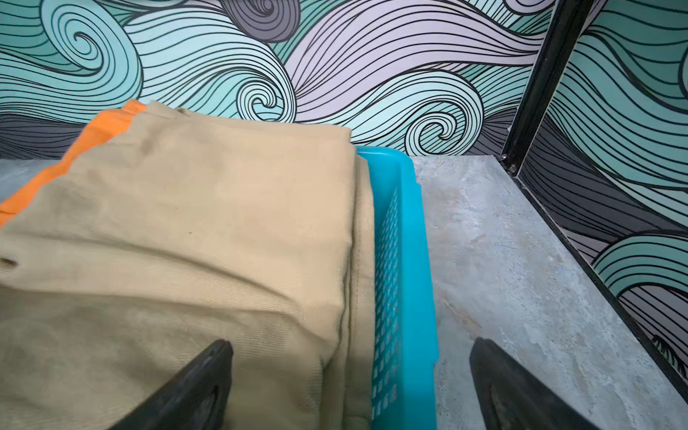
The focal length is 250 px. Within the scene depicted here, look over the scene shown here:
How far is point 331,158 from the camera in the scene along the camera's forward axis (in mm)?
207

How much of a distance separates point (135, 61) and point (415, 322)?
1.870ft

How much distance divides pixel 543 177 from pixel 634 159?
5.14 inches

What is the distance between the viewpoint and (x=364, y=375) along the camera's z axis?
0.468 feet

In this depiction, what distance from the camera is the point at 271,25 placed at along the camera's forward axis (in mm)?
384

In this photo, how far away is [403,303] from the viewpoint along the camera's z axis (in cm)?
13.3

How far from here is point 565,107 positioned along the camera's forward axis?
1.208 feet

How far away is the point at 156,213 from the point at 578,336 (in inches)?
14.24

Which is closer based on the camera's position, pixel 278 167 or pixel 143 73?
pixel 278 167

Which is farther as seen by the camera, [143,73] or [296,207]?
[143,73]

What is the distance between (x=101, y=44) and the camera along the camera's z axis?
1.326 ft

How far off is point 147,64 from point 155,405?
0.537 m

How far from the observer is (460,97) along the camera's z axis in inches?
17.02

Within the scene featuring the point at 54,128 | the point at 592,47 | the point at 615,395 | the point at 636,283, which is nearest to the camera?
the point at 615,395

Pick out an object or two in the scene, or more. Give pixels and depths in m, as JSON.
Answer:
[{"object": "basket wall", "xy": [405, 262], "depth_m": 0.152}]

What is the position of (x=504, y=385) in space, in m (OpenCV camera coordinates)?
(0.051, 0.050, 0.077)

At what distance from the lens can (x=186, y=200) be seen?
0.187 metres

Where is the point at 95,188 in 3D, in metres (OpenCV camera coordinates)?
(-0.184, -0.019, 0.183)
